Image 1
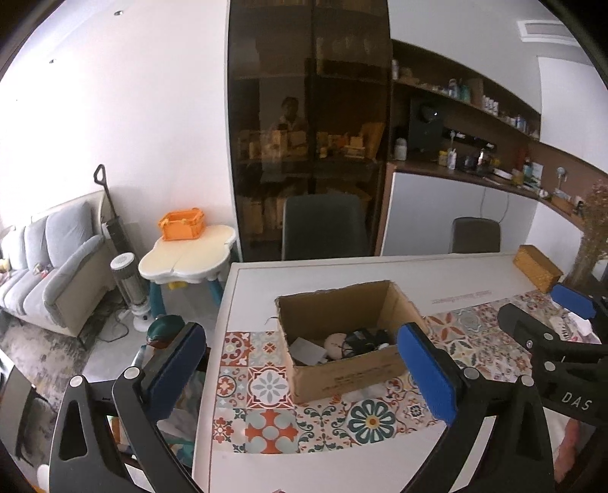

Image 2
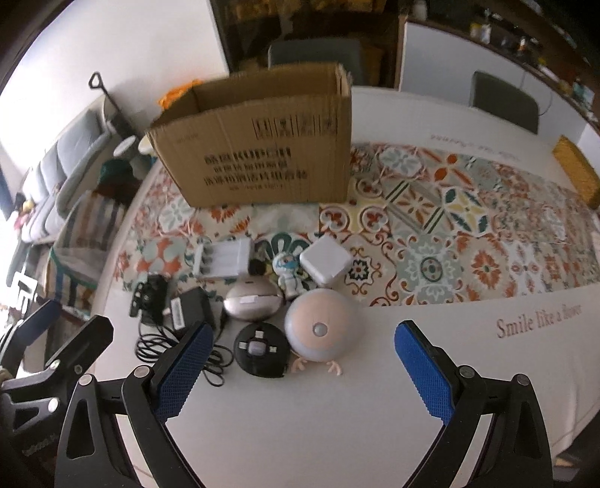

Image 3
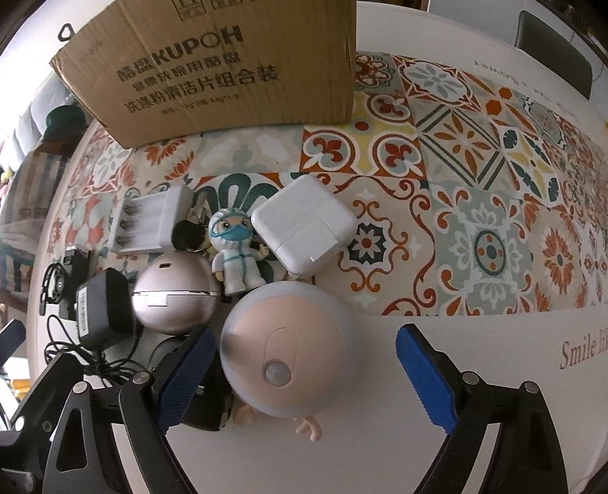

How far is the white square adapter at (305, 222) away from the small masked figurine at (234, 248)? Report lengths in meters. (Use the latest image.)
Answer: Around 0.042 m.
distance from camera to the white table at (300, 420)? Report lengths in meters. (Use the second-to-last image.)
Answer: Around 0.187 m.
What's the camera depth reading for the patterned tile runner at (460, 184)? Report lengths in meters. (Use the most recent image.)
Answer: 0.152 m from the camera.
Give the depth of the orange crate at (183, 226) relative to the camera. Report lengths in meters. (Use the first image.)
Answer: About 1.386 m.
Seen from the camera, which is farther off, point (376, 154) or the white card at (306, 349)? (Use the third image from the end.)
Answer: The more distant is point (376, 154).
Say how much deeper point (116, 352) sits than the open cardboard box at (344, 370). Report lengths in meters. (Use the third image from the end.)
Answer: Estimated 0.818 m.
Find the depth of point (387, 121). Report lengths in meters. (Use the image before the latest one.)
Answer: I'd estimate 0.405 m.
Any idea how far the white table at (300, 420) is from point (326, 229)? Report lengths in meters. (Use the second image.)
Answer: It comes to 0.222 m.
